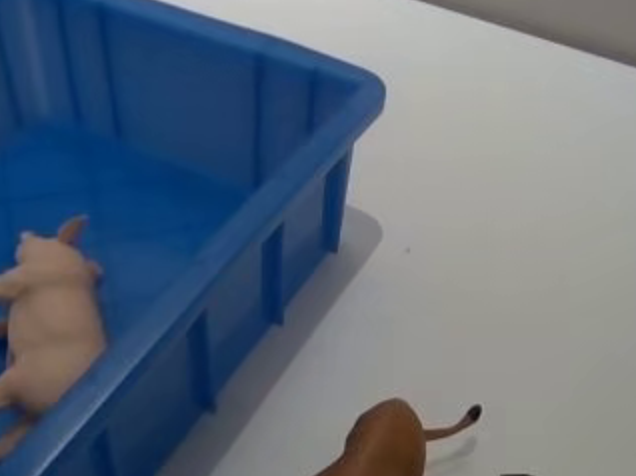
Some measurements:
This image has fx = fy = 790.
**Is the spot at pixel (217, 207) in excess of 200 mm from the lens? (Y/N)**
Y

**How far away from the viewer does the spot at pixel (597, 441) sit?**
267 mm

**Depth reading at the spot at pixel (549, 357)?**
295 mm

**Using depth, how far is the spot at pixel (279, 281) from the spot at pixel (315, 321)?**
33 mm

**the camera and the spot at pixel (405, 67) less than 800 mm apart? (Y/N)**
Y

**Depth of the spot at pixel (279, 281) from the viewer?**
274 mm

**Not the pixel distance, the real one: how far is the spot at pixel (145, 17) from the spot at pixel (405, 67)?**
176 mm

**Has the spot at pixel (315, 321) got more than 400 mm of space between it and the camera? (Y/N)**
N

